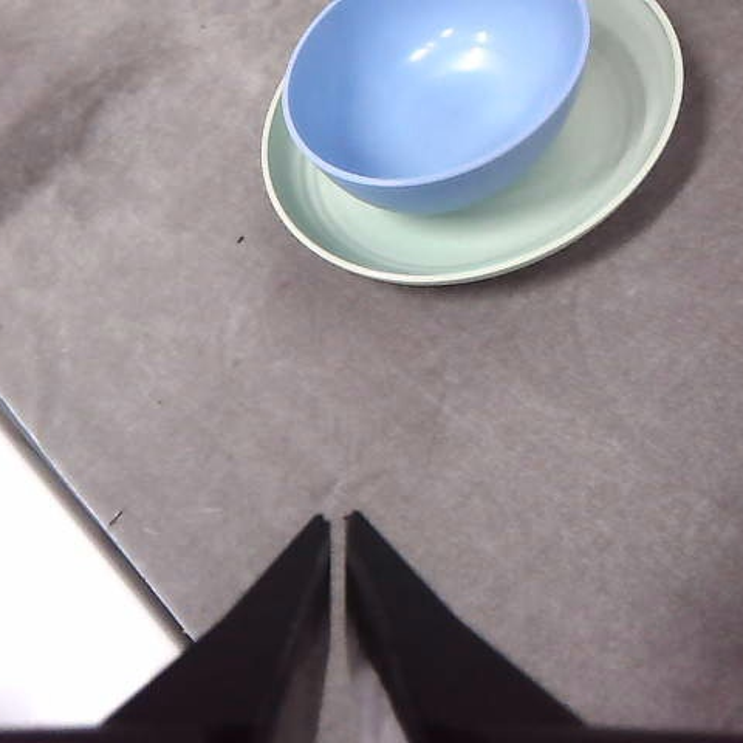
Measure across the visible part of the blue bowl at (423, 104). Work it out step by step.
Physical span: about 12.9 cm
Edges: (284, 106), (568, 106)
Span in pixels = 568 - 284 = 284 px
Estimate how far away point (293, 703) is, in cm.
8.2
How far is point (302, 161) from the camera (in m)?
0.372
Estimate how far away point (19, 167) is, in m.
0.464
